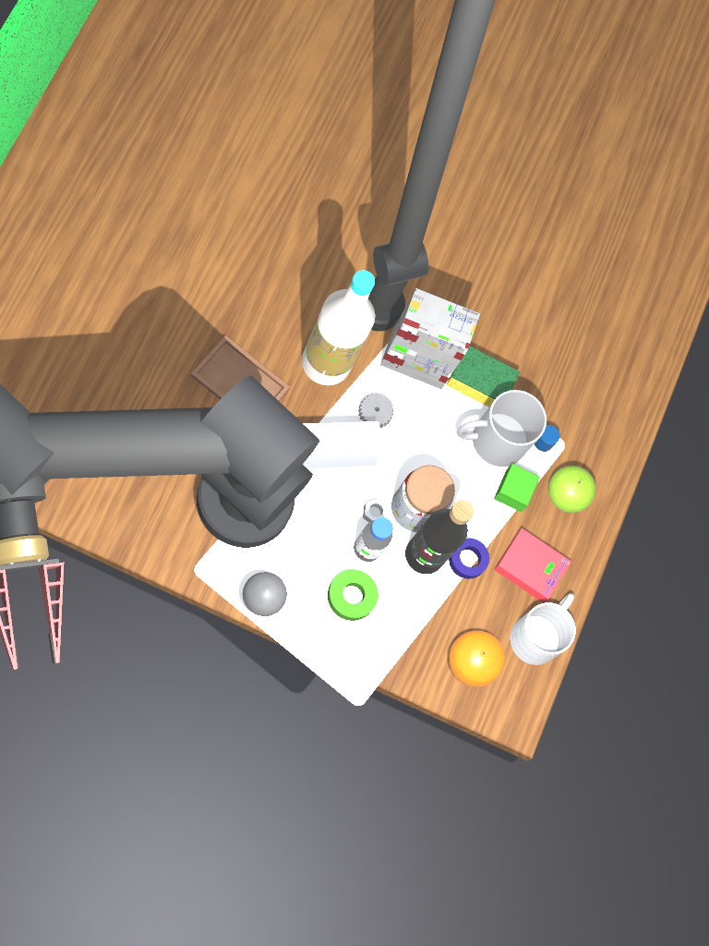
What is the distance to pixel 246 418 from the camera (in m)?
2.021

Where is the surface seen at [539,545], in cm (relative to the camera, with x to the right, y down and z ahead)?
(27.4, 10.7, 247.4)

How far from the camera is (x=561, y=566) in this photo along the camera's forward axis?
247.1cm

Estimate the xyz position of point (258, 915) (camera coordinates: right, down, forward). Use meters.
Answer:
(-0.181, 0.829, 3.133)

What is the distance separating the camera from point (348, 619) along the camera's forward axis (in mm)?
2409

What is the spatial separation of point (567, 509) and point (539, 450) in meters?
0.113

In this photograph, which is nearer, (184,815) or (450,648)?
(450,648)

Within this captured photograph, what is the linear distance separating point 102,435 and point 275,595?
0.432 m

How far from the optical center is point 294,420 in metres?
2.050

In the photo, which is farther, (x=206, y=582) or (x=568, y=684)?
(x=568, y=684)

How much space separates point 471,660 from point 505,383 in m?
0.438

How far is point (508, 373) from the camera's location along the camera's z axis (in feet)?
8.318

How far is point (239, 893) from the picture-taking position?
313.9 cm

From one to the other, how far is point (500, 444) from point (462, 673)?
1.118ft

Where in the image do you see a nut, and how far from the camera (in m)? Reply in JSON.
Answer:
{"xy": [374, 504], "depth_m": 2.464}

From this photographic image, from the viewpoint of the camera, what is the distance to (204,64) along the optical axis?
2.646 m

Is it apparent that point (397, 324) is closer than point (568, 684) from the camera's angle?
Yes

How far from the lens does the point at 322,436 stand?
243.6 centimetres
